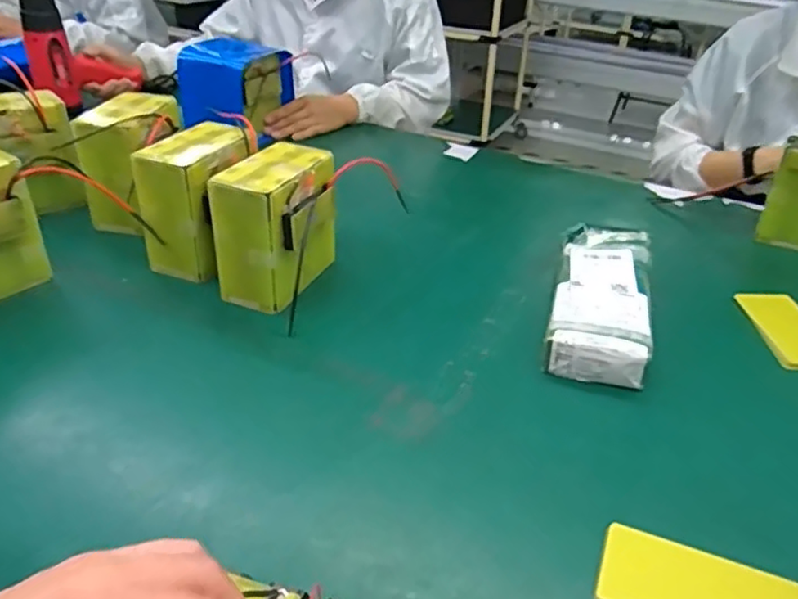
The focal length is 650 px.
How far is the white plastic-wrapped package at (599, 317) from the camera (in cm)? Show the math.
Edge pixels: (601, 227), (601, 384)
Physical size ~ 18.1 cm
Size in the image = 384 - 227 = 157 px
Distance = focal length * physical size / size in the image = 650 * 18.1 / 157 = 74.9 cm
